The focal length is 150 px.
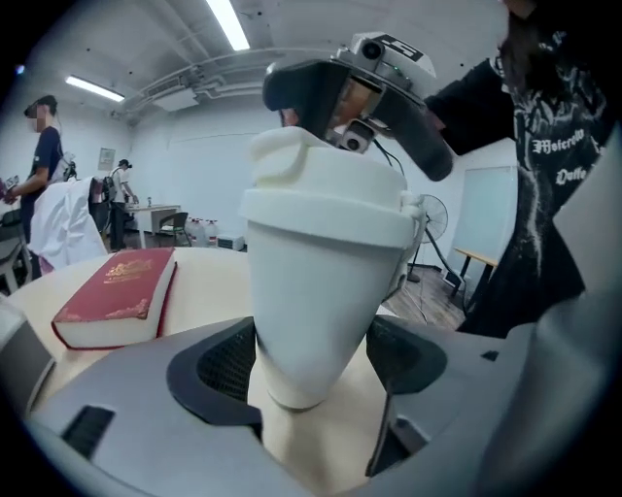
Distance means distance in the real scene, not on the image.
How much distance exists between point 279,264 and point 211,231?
2.962 m

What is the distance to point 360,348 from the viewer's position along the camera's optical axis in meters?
0.181

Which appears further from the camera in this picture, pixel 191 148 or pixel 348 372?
pixel 191 148

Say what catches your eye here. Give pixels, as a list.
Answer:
- lid [326,193]

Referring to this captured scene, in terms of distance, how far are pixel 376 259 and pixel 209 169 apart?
134.13 inches

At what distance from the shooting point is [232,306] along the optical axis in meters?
0.233

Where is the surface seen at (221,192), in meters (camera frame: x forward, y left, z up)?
(2.465, 1.711, 1.063)

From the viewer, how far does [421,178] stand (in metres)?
2.537

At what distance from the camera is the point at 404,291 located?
6.660 ft

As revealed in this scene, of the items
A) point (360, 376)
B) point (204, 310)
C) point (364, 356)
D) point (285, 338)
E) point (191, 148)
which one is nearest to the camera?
point (285, 338)

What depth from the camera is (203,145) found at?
7.203 feet

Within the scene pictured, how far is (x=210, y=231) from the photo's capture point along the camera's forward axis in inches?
93.57

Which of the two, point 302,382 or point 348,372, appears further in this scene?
point 348,372

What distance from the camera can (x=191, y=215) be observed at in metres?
2.532

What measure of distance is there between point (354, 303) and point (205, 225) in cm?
301.9

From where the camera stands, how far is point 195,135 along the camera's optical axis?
2119 mm

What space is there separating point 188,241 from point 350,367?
3.193 m

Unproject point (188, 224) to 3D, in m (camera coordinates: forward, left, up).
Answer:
(2.232, 2.254, 0.430)
